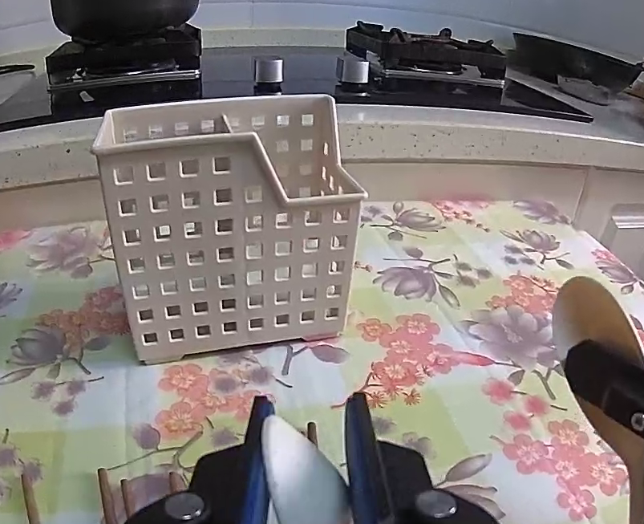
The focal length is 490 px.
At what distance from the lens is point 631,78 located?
859mm

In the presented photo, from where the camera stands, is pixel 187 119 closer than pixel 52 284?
Yes

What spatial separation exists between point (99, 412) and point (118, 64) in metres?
0.491

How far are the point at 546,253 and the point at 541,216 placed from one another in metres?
0.094

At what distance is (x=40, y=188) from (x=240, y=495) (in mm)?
445

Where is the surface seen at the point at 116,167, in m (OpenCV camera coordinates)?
(-0.101, -0.048, 0.228)

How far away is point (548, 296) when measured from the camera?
1.305 feet

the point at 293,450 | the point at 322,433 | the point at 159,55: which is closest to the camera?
the point at 293,450

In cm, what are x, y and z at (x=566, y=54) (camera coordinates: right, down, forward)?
(50.4, -43.2, 87.1)

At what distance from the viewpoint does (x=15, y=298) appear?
1.147 feet

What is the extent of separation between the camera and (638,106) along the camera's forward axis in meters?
0.875

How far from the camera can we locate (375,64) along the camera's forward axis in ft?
2.259

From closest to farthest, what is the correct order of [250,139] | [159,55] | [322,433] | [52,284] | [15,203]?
1. [250,139]
2. [322,433]
3. [52,284]
4. [15,203]
5. [159,55]

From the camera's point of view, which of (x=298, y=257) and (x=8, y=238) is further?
(x=8, y=238)

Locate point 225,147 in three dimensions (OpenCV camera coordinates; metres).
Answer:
(-0.048, -0.058, 0.241)

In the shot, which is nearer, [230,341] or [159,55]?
[230,341]

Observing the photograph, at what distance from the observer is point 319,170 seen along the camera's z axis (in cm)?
34.2

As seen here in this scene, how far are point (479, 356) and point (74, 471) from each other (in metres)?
0.268

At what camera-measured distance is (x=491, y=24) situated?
1.027m

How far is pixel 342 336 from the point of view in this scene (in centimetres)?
34.0

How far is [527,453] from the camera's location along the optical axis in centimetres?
25.6

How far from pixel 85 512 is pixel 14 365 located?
134 millimetres

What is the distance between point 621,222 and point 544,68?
0.421 m
